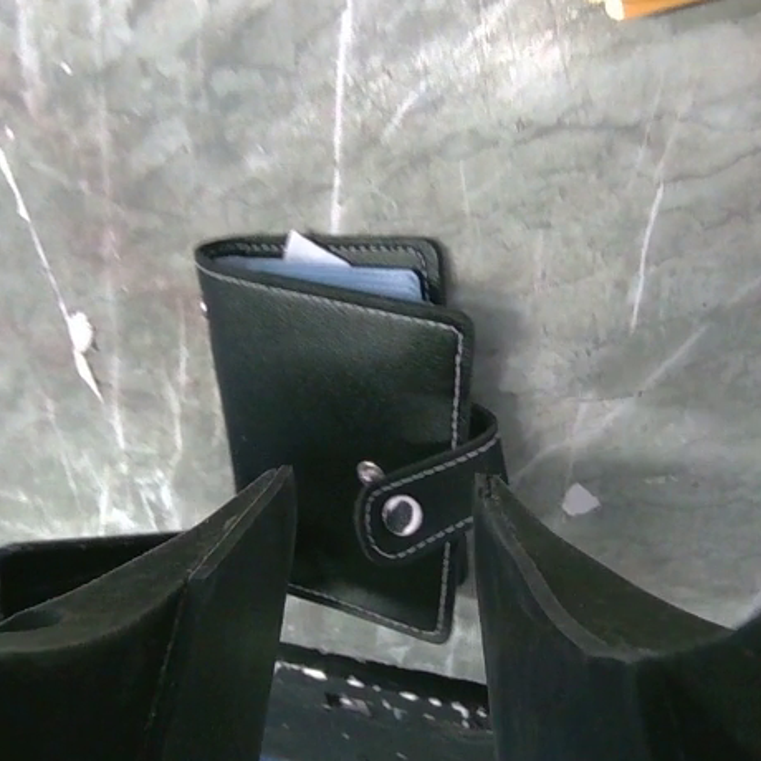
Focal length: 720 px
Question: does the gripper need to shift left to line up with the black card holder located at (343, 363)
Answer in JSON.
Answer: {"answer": true}

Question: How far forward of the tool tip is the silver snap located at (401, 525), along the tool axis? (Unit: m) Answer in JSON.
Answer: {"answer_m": 0.006}

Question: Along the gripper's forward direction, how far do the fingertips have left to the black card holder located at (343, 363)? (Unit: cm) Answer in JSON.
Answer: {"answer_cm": 3.8}

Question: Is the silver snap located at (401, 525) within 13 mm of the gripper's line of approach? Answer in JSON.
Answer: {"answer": false}

